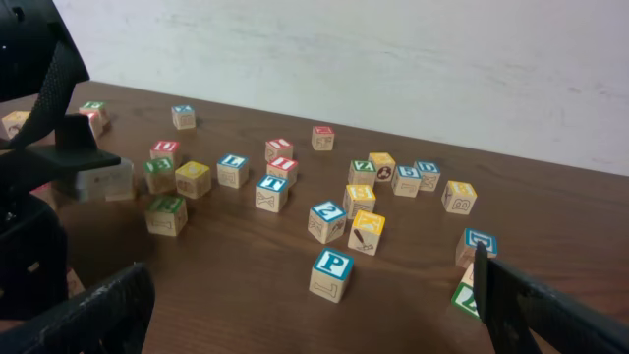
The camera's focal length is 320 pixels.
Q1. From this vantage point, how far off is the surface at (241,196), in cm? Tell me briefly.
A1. Roughly 39.8 centimeters from the viewpoint.

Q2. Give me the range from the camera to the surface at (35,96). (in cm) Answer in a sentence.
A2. Its depth is about 57.9 centimeters.

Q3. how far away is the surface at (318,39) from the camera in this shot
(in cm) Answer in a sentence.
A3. I'd say 55.4 centimeters.

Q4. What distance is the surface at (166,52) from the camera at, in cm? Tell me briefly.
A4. 62.1 centimeters or so.

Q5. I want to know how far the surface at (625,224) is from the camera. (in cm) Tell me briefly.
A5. Approximately 43.5 centimeters.

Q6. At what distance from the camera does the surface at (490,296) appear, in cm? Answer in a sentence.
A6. The depth is 8.9 centimeters.

